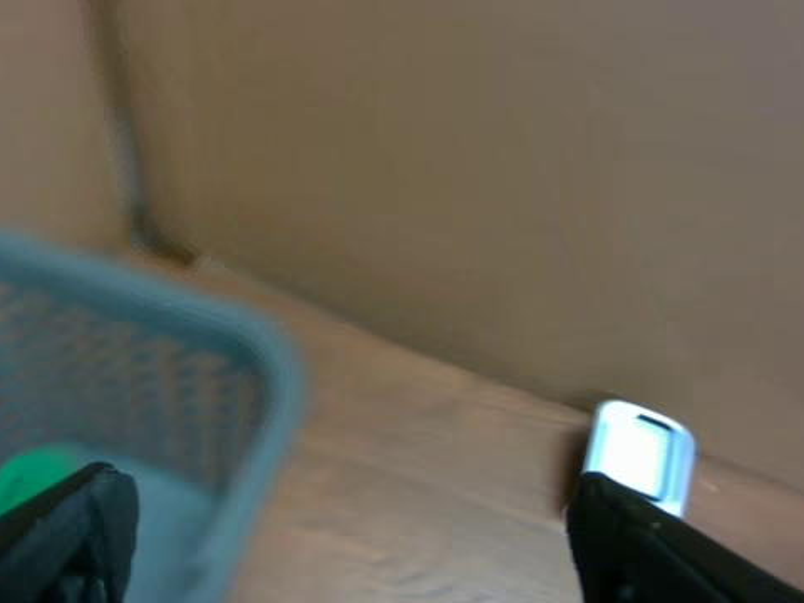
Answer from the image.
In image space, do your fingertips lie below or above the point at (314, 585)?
Above
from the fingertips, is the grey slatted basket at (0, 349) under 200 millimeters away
No
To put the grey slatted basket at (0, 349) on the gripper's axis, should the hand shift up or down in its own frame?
Down
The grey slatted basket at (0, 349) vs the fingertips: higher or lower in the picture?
Higher
